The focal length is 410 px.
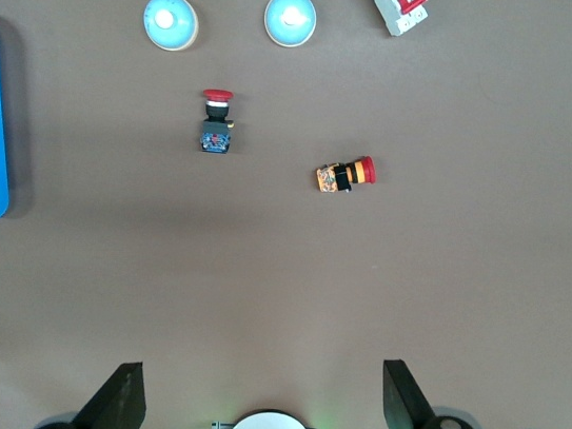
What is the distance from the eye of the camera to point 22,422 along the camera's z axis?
2.289ft

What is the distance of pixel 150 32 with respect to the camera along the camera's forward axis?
19.07 inches

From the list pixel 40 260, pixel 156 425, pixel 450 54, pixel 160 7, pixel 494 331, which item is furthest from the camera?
pixel 156 425

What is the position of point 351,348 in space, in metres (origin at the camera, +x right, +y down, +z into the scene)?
(0.108, 0.221, 0.668)

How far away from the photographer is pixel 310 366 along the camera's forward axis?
0.676 metres

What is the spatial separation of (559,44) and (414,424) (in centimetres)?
60.0

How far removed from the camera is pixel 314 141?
1.843 feet

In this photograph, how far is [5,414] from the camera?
69.2cm

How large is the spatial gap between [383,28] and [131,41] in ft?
1.054

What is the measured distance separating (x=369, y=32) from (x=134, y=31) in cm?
29.7

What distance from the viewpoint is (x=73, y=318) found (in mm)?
637

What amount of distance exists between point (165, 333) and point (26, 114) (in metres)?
0.373

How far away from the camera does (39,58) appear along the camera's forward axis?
20.42 inches

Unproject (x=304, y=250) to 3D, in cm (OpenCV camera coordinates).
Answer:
(2.8, 5.4, 61.1)

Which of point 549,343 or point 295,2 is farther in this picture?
point 549,343

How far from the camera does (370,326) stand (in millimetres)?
655

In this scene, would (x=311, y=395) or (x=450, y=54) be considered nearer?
(x=450, y=54)

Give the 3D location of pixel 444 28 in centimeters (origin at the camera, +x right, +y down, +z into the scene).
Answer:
(20.3, -23.8, 52.1)

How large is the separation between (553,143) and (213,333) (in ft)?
1.906

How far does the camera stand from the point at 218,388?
2.251ft

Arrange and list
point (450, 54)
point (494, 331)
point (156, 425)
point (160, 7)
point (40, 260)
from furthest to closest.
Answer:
point (156, 425) > point (494, 331) > point (40, 260) > point (450, 54) > point (160, 7)

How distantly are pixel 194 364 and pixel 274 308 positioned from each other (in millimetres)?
169

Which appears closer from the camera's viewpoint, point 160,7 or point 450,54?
point 160,7
